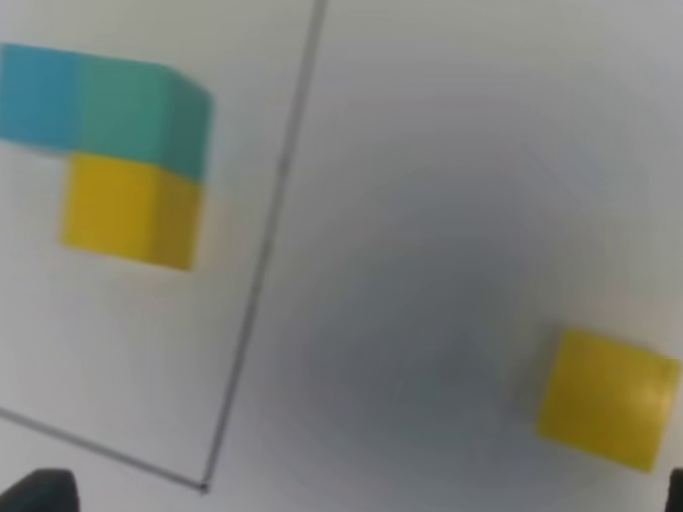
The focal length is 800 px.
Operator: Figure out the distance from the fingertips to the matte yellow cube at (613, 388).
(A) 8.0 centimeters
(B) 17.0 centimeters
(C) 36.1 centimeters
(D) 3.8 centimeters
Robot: B
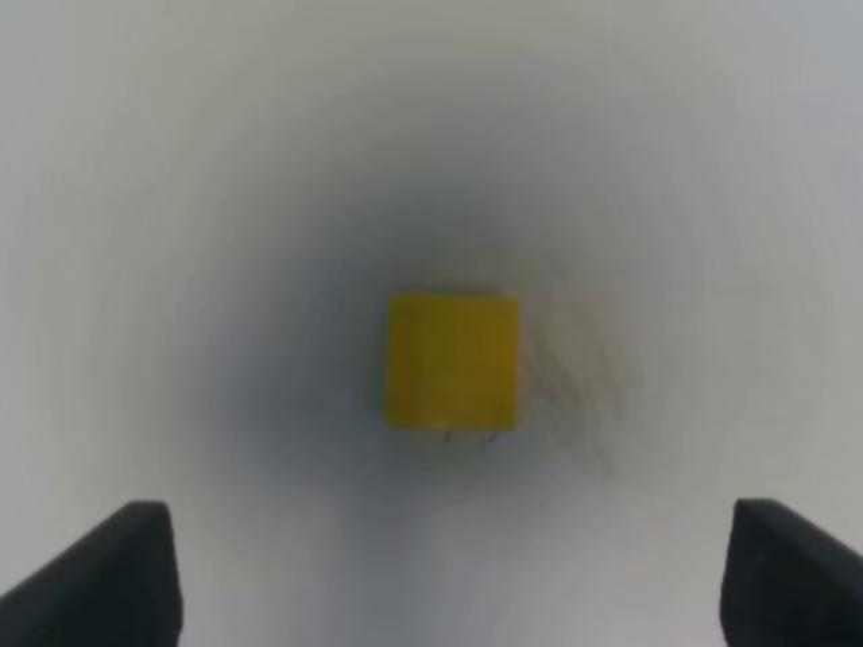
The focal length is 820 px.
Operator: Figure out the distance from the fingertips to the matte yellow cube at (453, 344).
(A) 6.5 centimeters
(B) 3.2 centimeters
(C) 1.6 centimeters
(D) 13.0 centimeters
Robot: D
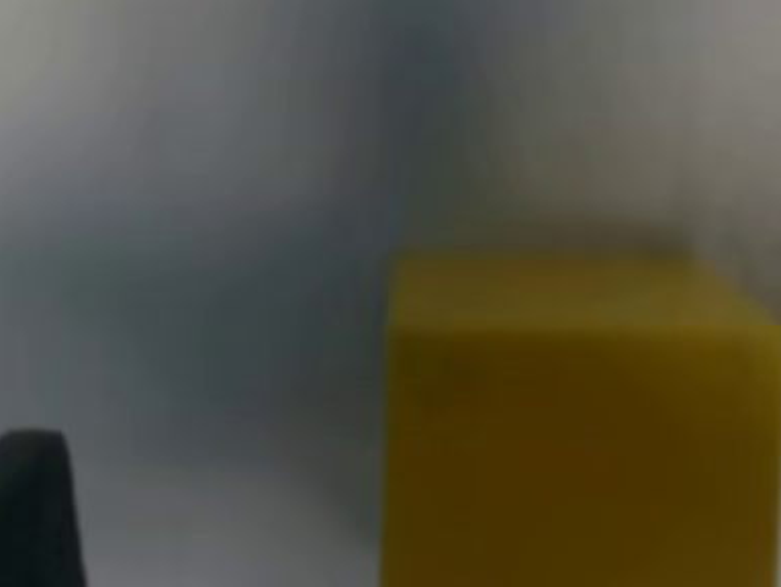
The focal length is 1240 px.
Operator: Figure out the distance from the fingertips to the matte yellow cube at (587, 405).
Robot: 1.1 centimeters
